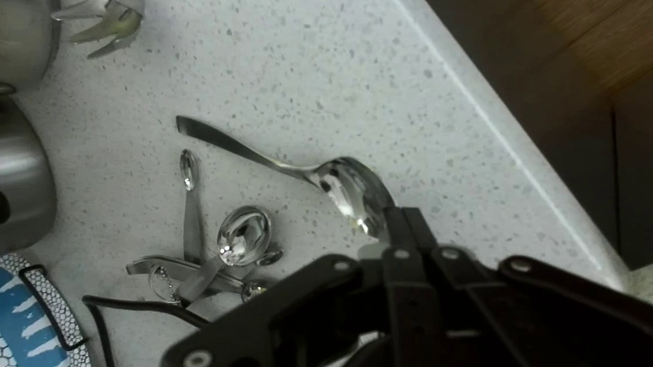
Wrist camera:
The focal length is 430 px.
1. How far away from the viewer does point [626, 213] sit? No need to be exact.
0.29 m.
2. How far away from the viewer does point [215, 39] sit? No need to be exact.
0.23 m.
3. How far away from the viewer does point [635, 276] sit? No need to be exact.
0.18 m.
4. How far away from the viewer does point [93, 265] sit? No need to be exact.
0.38 m.
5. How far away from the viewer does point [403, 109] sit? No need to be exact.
0.18 m.
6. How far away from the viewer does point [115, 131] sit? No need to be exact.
0.30 m.
